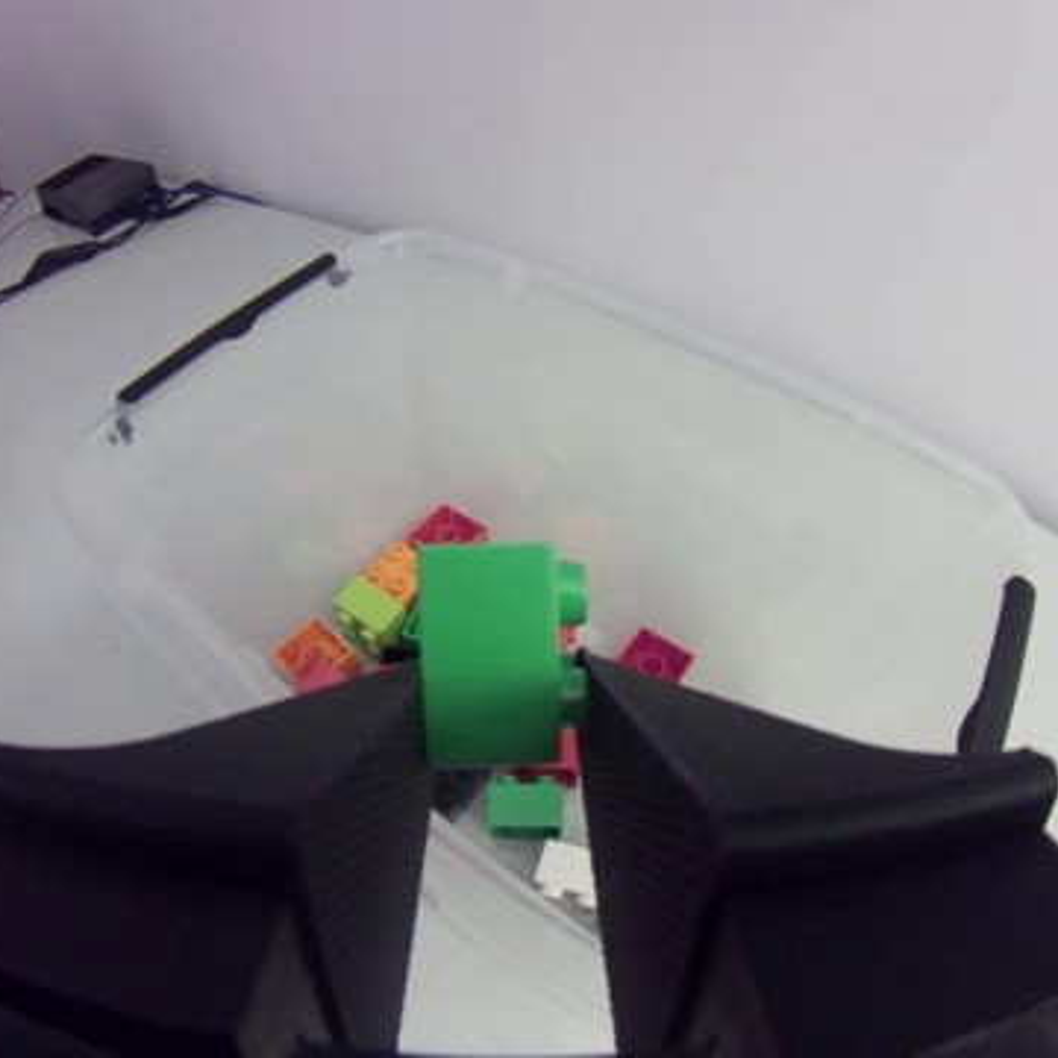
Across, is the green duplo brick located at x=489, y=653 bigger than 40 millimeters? nope
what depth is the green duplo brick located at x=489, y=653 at 9.2 centimeters
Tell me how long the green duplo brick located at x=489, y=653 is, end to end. 3.3 centimeters
